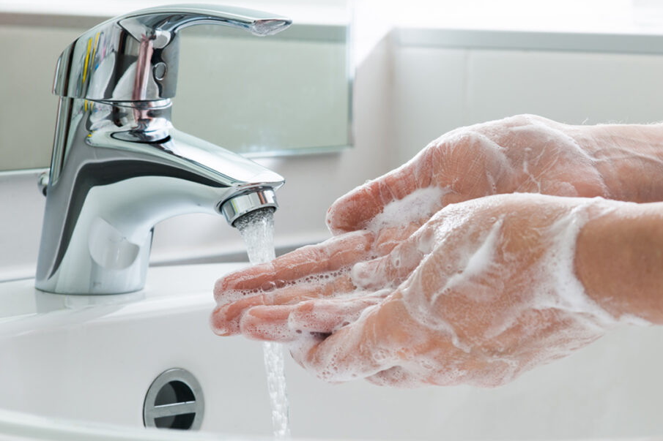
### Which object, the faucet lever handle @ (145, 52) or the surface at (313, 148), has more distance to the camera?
The surface at (313, 148) is the more distant one.

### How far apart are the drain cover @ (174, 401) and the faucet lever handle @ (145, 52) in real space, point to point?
I get 17.8 centimetres.

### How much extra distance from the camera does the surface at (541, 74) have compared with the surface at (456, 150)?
Roughly 17.5 centimetres.

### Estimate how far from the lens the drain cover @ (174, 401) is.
It's 61.8 centimetres away.

